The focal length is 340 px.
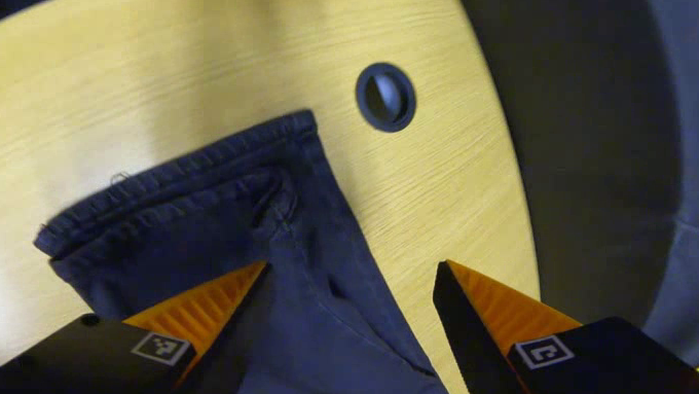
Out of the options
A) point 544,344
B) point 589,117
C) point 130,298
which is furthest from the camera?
point 589,117

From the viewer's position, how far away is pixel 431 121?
240 millimetres

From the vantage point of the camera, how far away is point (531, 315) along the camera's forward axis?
96mm

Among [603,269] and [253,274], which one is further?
[603,269]

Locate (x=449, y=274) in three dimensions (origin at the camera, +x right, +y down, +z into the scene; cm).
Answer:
(4.3, 4.0, 13.8)

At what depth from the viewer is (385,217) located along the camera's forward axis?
0.23 metres

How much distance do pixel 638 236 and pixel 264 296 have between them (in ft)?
1.05

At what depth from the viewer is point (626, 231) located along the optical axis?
236 mm

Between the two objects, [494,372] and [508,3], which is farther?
[508,3]

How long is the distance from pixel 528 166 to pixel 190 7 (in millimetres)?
341

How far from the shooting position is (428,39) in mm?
234

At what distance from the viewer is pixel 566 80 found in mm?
219

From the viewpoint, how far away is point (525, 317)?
0.10 meters

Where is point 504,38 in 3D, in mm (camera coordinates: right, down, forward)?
(147, -164, 250)

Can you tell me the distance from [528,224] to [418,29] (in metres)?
0.26

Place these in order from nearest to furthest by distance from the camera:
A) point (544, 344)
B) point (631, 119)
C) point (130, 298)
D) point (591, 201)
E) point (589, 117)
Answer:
point (544, 344) < point (130, 298) < point (631, 119) < point (589, 117) < point (591, 201)

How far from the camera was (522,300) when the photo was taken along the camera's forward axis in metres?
0.11

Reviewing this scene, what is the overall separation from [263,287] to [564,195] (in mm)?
304

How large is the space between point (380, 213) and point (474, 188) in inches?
3.89

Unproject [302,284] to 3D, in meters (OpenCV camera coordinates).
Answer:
(-0.028, 0.060, 0.190)

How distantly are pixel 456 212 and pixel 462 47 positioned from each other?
0.17 meters

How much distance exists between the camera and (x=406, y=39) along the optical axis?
8.77 inches

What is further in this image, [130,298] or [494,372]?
[130,298]
